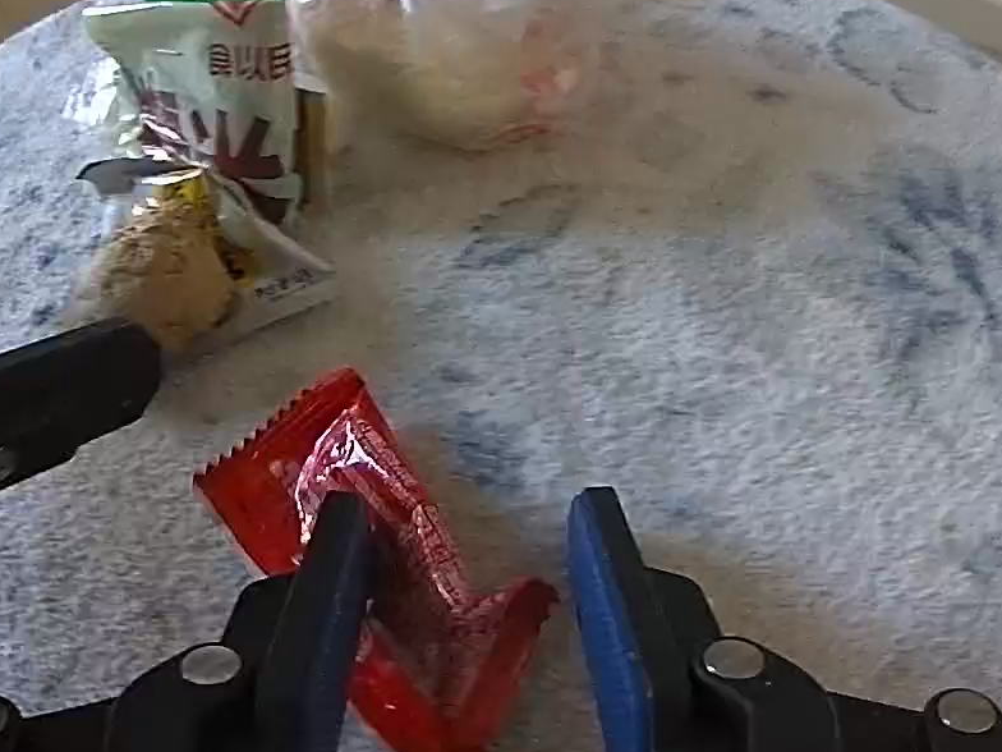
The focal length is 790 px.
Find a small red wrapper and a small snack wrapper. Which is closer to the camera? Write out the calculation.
Small red wrapper: pixel (440, 661), depth ≈ 10.9 cm
Small snack wrapper: pixel (192, 262), depth ≈ 15.2 cm
Depths: 10.9 < 15.2
Closer to the camera: small red wrapper
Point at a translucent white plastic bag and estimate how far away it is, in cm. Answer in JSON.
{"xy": [447, 9], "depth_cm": 16.4}
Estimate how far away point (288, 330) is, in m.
0.164
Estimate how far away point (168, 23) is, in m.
0.163
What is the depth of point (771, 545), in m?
0.119
